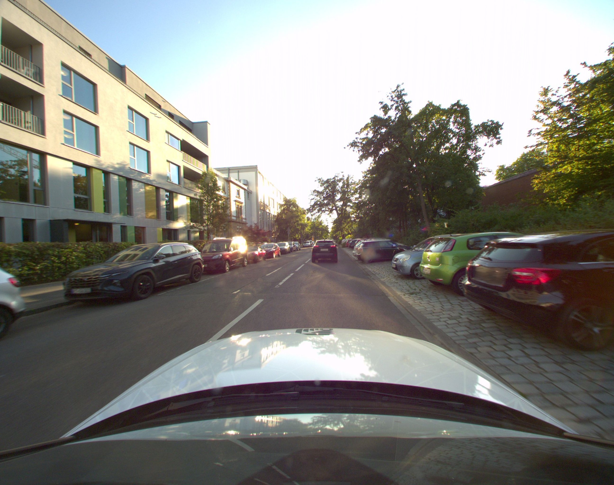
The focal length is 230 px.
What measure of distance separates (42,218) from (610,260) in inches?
830

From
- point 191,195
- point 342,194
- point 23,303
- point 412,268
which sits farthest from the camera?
point 342,194

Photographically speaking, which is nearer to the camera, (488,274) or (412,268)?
(488,274)

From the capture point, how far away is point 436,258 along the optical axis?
588 centimetres

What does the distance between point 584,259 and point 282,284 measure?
6.77m

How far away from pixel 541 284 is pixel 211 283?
8832 millimetres

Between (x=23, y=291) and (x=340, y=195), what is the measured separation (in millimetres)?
60503

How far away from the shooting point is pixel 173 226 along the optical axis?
23.0m

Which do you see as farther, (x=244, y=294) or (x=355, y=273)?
(x=355, y=273)

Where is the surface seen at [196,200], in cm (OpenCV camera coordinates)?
(-1220, -421, 2434)

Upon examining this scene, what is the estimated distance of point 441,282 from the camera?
582 centimetres

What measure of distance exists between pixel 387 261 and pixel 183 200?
22030mm

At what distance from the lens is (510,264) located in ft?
11.0

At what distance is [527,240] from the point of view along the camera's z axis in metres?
3.35

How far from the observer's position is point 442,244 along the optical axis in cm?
616

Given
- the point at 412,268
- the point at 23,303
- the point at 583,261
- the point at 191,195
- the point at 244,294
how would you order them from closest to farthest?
1. the point at 583,261
2. the point at 23,303
3. the point at 244,294
4. the point at 412,268
5. the point at 191,195

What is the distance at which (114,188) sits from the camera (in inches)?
669

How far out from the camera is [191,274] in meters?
9.02

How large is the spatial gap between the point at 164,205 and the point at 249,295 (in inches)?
810

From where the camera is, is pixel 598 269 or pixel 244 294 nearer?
pixel 598 269

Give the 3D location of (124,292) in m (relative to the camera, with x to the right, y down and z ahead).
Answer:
(-5.00, 1.37, 6.17)

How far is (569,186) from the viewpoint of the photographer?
14.6m

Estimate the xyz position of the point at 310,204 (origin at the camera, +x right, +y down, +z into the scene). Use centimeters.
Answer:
(-17, -963, 6091)
